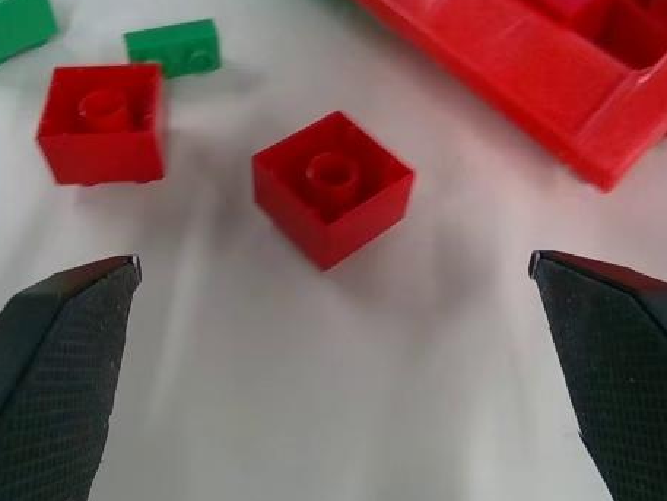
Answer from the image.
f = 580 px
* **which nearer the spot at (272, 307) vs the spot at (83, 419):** The spot at (83, 419).
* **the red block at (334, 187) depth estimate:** 151 millimetres.
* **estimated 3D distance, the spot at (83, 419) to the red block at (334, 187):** 91 millimetres.
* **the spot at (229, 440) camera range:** 139 millimetres.
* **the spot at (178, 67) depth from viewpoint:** 200 millimetres.
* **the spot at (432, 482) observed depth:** 136 millimetres.
